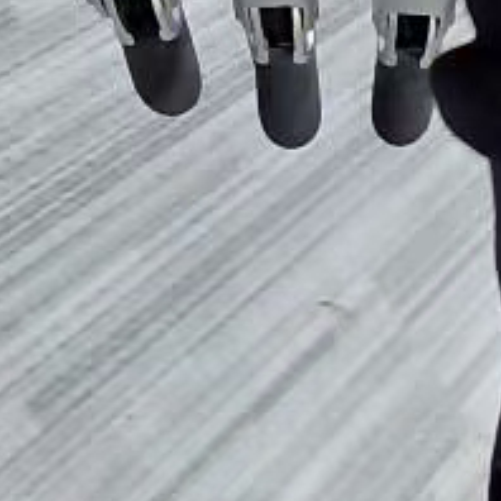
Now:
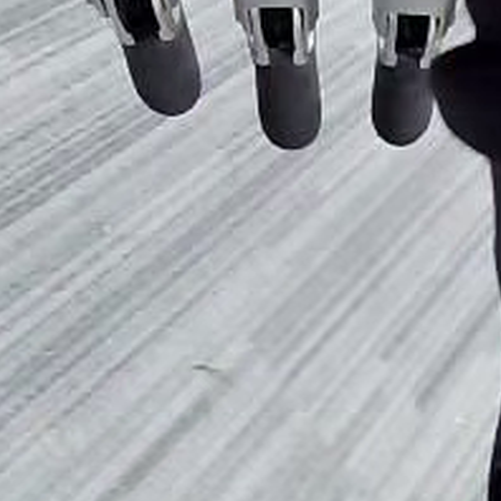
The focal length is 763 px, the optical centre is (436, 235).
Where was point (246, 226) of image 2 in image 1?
[370, 167]
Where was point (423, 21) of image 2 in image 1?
on the gripper
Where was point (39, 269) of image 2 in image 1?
[178, 202]
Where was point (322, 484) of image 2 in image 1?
[440, 424]
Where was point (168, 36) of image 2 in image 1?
on the gripper
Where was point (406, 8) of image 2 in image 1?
on the gripper
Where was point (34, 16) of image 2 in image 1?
out of view
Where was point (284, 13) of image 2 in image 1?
on the gripper
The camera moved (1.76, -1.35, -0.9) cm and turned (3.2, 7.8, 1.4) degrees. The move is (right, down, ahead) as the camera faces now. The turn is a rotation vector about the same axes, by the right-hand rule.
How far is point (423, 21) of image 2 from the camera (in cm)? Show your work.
Same point in image 1: it moves with the camera, so can't triangulate
Depth ~ 14.5 cm
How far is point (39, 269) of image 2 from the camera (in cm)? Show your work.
Same point in image 1: (178, 202)
Lens distortion: small
Without the rotation = (178, 202) rotated by (-3.2, -7.8, -1.4) degrees = (56, 252)
Shift in x = 56 - 39 = 17 px
Pixels from centre = 56 - 436 = -380 px
Depth = (focal length * move right - pixels from centre * move ahead) / shift = (763 * 1.76 - (-380) * (-0.9)) / 17 = (1342.88 - 342) / 17 = 1000.88 / 17 = 58.9 cm
